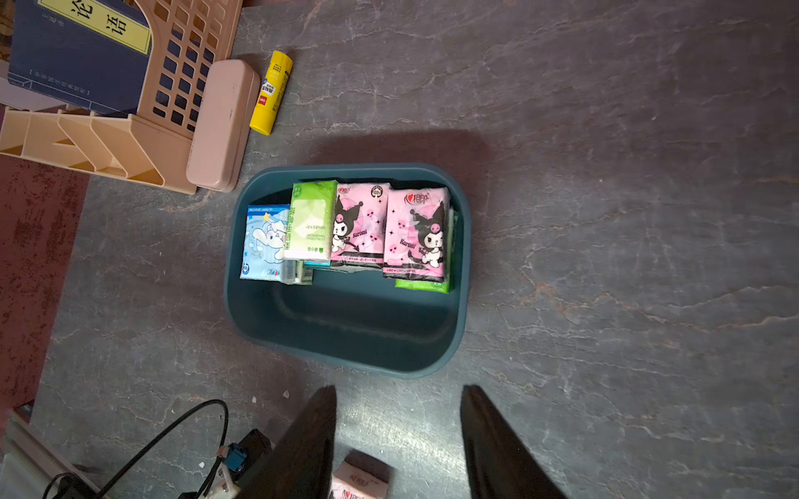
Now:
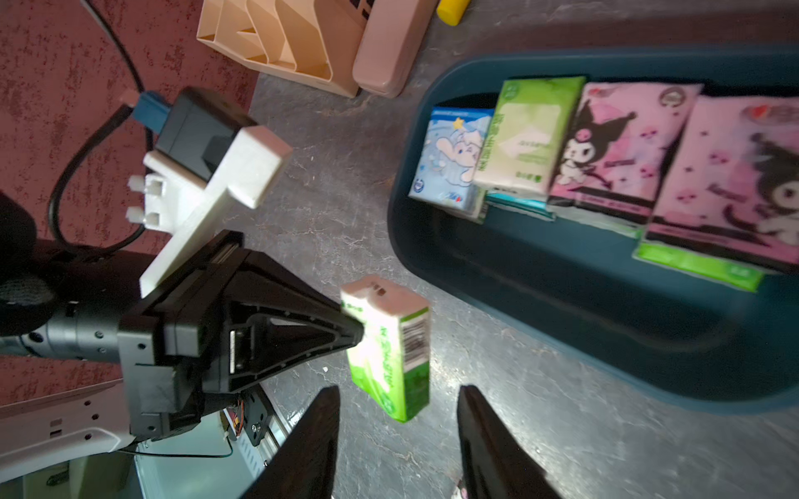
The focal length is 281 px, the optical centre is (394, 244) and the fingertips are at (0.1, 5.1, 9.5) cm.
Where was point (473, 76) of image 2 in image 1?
[274, 180]
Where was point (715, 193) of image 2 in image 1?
[403, 245]
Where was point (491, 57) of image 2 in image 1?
[279, 170]
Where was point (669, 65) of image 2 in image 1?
[371, 173]
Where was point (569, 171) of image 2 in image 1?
[336, 242]
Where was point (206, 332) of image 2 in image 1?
out of view
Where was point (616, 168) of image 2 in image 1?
[358, 237]
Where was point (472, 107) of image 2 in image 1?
[275, 203]
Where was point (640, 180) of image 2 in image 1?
[371, 242]
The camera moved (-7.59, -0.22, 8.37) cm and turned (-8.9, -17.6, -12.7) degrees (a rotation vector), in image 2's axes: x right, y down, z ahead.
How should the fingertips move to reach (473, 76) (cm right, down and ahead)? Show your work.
In image 1: (274, 180)
Lens distortion: small
With the camera's turn undone = (274, 180) rotated by (8.9, 17.6, 12.7) degrees = (384, 123)
Disparity in x = 384 - 473 = -89 px
Pixels from centre = 384 - 394 = -10 px
Depth = (focal length * move right - pixels from centre * move ahead) / disparity = (281 * (-7.59) - (-10) * 8.37) / (-89) = (-2132.79 - (-83.7)) / (-89) = -2049.09 / (-89) = 23.0 cm
Right of the camera ≈ 6.5 cm
Down from the camera ≈ -12.8 cm
Offset = (right, down, depth) - fingertips = (6.5, -12.8, 23.0) - (0.1, 5.1, 9.5) = (6.4, -17.9, 13.5) cm
Between the fingers? no
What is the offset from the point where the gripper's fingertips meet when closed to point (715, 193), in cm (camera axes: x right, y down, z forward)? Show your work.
In image 1: (403, 245)
Lens distortion: small
With the camera's turn undone = (403, 245) rotated by (8.9, 17.6, 12.7) degrees = (498, 212)
Disparity in x = 498 - 715 = -217 px
Pixels from centre = 498 - 394 = 104 px
Depth = (focal length * move right - pixels from centre * move ahead) / disparity = (281 * (-7.59) - 104 * 8.37) / (-217) = (-2132.79 - 870.48) / (-217) = -3003.27 / (-217) = 13.8 cm
Right of the camera ≈ 15.9 cm
Down from the camera ≈ -2.3 cm
Offset = (right, down, depth) - fingertips = (15.9, -2.3, 13.8) - (0.1, 5.1, 9.5) = (15.8, -7.4, 4.3) cm
Between the fingers? no
